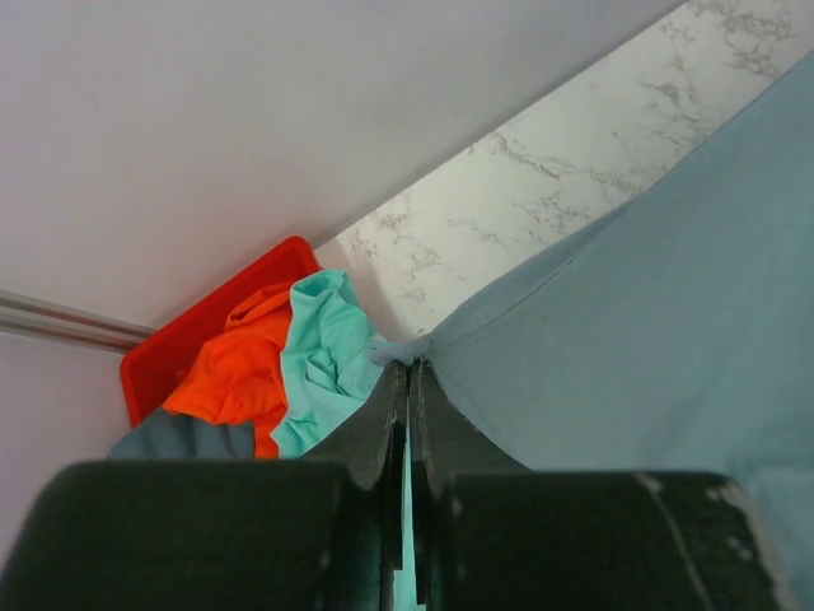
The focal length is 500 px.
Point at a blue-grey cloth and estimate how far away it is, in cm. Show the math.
Pixel: (165, 435)
Edges: (127, 434), (253, 434)
Size in pixels = 253 - 127 = 126 px
Real size ~ 13.0 cm
Depth = focal length * real size / size in pixels = 500 * 13.0 / 126 = 51.6 cm
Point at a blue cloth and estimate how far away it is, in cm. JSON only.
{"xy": [328, 372], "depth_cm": 49.4}
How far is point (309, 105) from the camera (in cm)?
46.0
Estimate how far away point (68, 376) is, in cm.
54.5
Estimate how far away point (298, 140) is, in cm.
49.1
